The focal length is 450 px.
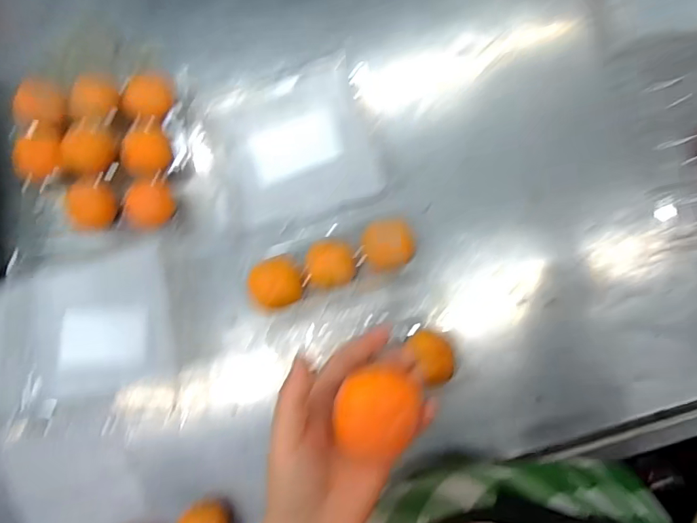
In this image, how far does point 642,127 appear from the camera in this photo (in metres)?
0.475

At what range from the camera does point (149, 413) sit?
0.520 meters

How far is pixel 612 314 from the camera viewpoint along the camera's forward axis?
0.482 m

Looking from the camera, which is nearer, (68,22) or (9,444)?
(9,444)

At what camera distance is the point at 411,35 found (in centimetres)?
51.7

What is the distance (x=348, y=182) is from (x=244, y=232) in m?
0.132

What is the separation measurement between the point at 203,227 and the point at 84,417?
253mm

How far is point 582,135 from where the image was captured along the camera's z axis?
49.0 centimetres

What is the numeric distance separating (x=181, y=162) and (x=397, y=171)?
246 millimetres

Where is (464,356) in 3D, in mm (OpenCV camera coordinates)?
(129, 106, 503)

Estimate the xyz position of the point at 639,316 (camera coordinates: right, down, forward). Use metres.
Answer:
(0.306, 0.058, 0.475)

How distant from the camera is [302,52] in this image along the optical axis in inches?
20.87

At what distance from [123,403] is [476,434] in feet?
1.314

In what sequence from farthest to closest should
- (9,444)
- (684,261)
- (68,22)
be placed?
(68,22) → (9,444) → (684,261)

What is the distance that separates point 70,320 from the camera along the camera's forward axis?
51.7 centimetres

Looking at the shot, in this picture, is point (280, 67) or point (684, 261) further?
point (280, 67)

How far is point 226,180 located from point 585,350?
438 mm

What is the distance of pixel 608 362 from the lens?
1.561 feet

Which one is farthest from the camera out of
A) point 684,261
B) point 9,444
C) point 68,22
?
point 68,22

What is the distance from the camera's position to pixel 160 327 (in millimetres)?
505

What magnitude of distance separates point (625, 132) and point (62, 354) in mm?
667

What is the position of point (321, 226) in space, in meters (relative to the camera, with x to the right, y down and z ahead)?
(-0.031, -0.040, 0.513)

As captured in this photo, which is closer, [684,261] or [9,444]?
[684,261]
